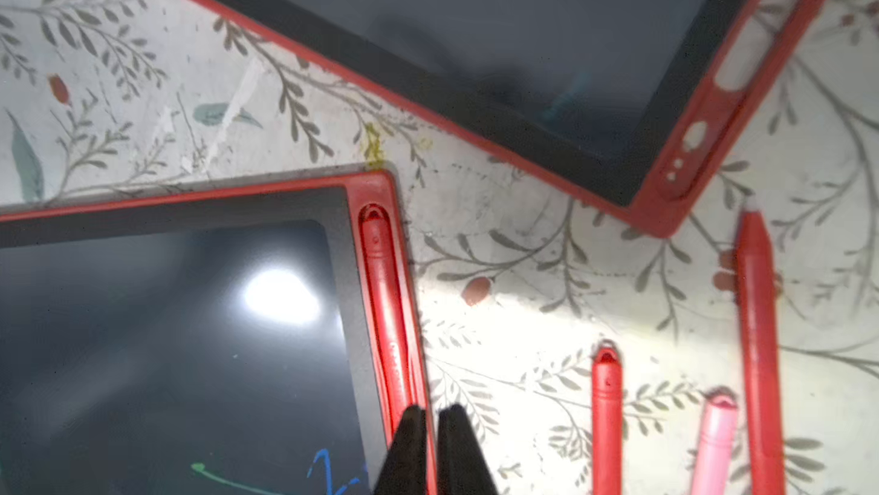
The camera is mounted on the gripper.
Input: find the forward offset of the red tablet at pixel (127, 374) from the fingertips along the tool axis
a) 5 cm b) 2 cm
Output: a)
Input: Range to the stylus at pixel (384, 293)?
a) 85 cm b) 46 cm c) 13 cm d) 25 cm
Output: c)
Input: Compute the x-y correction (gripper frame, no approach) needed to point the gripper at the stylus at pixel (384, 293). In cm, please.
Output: 2 cm to the left / 0 cm up
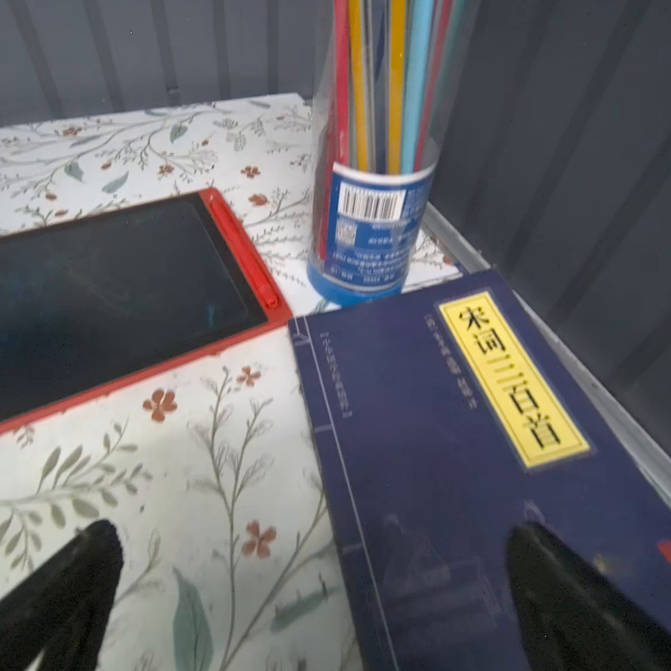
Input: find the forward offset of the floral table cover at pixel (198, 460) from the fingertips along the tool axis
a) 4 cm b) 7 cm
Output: b)
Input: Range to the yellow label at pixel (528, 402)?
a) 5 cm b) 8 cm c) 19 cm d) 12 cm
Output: c)
